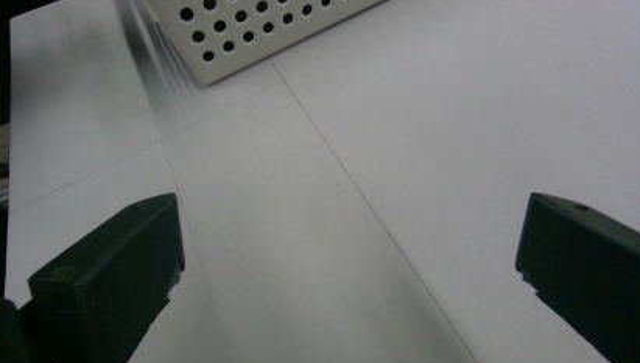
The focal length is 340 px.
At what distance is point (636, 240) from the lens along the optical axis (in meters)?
0.066

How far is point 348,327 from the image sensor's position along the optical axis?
5.82 inches

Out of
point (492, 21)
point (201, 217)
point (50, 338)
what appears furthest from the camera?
point (492, 21)

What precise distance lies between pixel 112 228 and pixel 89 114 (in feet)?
0.753

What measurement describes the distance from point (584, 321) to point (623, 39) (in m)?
0.224

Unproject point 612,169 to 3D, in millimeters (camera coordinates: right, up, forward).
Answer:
(145, 6, 168)

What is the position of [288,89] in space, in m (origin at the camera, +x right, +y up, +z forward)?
(-0.021, 0.063, 0.232)

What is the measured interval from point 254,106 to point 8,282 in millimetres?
174

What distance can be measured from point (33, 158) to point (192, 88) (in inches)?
4.80

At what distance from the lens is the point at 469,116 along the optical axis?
0.651ft

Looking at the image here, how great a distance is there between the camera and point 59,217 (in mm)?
205

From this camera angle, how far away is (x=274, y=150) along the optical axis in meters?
0.205

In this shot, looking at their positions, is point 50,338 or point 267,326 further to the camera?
point 267,326

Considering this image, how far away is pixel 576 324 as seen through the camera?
0.247 ft

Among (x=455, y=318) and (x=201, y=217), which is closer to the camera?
(x=455, y=318)

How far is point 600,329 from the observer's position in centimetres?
7.0

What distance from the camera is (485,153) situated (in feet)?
0.602

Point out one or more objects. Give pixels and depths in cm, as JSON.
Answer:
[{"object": "basket wall", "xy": [260, 28], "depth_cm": 22.8}]
